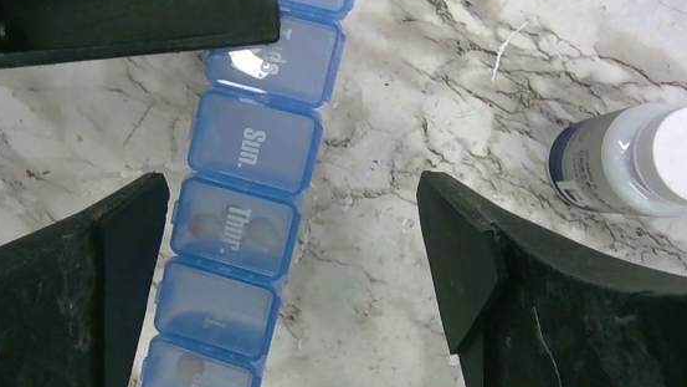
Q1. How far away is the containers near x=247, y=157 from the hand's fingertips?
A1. 16 millimeters

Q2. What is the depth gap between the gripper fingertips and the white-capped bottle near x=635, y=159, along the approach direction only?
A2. 31 millimeters

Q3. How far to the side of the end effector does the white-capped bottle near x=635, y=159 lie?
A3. 139 millimeters to the right

